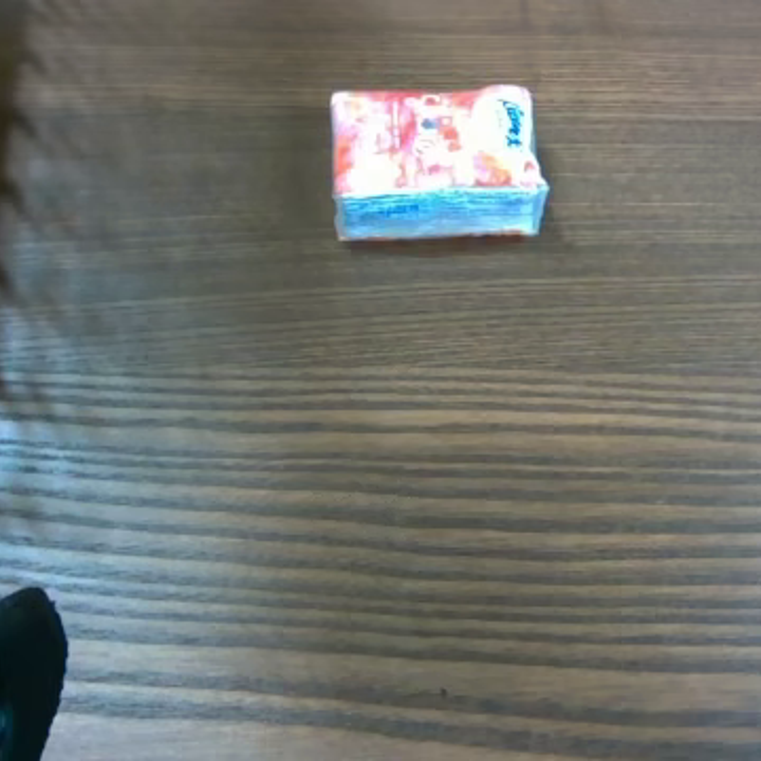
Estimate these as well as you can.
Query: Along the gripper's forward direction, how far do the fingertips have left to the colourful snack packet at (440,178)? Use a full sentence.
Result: To be level with the colourful snack packet at (440,178), the gripper must still advance 171 mm.
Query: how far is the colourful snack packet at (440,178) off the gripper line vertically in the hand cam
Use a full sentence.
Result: For the arm to point straight at the colourful snack packet at (440,178), its up/down shift in the gripper's own frame is 31 mm up.
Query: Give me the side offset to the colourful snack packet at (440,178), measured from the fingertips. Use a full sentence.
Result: For the fingers to line up with the colourful snack packet at (440,178), the hand should shift 7 mm to the right.
